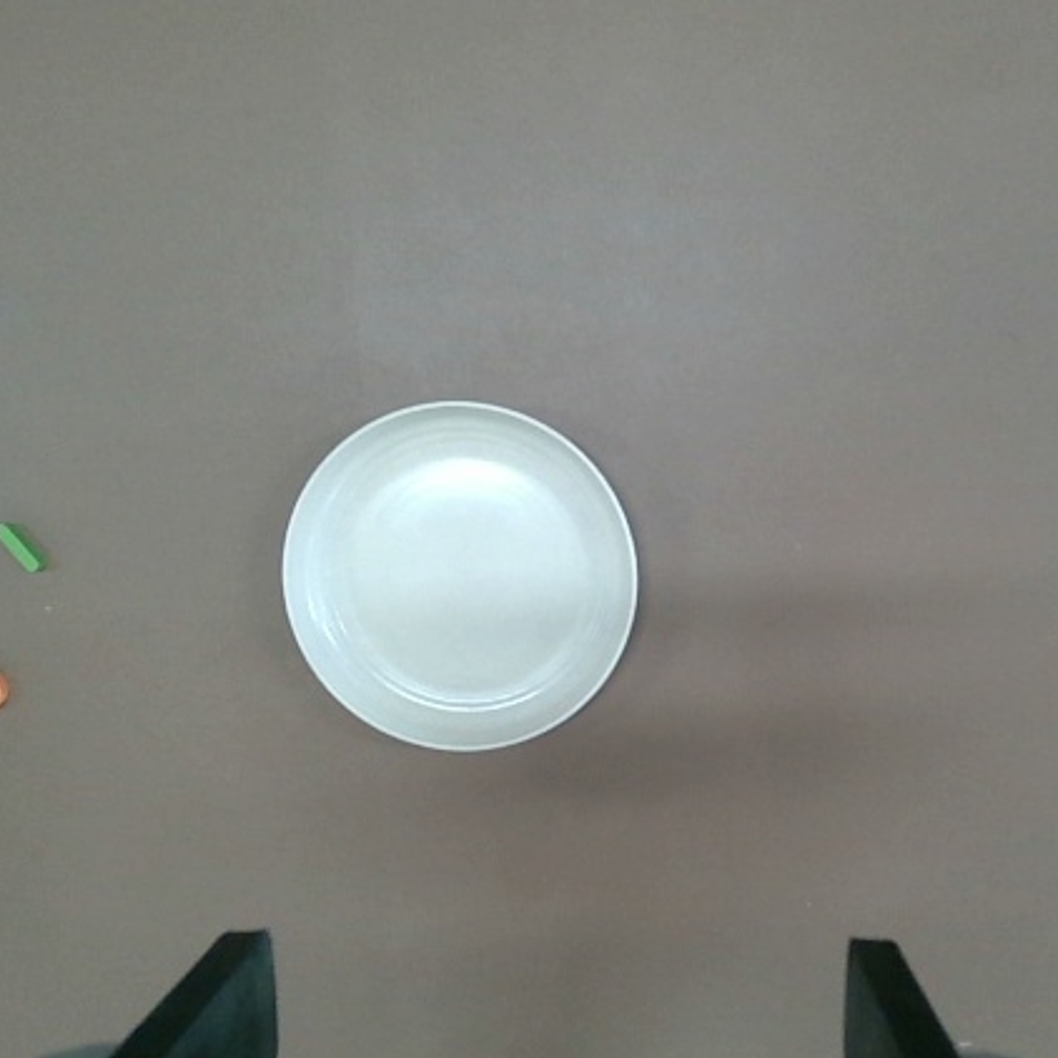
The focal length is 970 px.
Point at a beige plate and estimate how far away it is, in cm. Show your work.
Position in the image: (462, 575)
Opposite edges: (282, 576), (638, 576)
Span in the image = 638 - 282 = 356 px
Physical span ≈ 20.0 cm
Distance from the camera = focal length × physical span / span in the image = 970 × 20.0 / 356 = 54.5 cm
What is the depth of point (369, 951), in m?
0.610
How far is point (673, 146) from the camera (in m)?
0.526
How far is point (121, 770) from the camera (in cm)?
58.6
